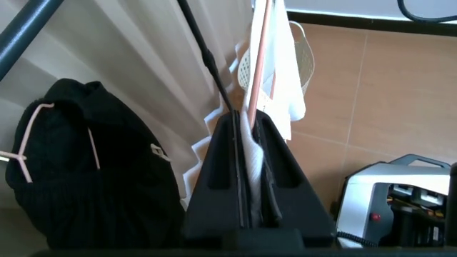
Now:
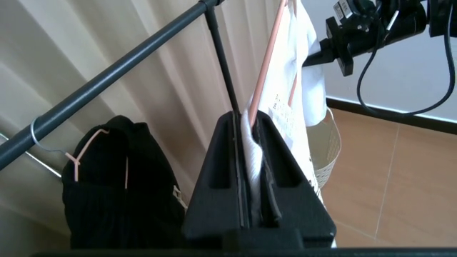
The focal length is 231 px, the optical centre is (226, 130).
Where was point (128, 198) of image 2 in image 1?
[103, 179]
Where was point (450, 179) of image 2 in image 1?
[411, 80]
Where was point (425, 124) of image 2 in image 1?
[393, 27]
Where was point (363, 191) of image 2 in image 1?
[335, 105]
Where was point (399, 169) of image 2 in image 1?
[367, 78]
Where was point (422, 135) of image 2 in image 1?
[389, 39]
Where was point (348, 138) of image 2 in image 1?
[318, 54]
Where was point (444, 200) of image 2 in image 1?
[405, 100]
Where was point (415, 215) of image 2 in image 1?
[381, 118]
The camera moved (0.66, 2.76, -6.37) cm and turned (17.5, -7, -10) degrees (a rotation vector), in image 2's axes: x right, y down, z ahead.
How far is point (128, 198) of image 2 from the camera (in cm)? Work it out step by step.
Match in image 1: (103, 179)
Lens distortion: small
Without the rotation = (103, 179) rotated by (-17.5, 7, 10) degrees = (114, 232)
Disparity in y = 232 - 198 = 34 px
Pixels from centre = 232 - 130 = 102 px
Depth = (focal length × move down - pixels from centre × move ahead) / disparity = (231 × 2.76 - 102 × (-6.37)) / 34 = (637.56 - (-649.74)) / 34 = 1287.3 / 34 = 37.9 cm
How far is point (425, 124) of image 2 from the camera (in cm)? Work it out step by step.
Match in image 1: (393, 27)
Lens distortion: too large to triangulate
Estimated depth ≈ 141.0 cm
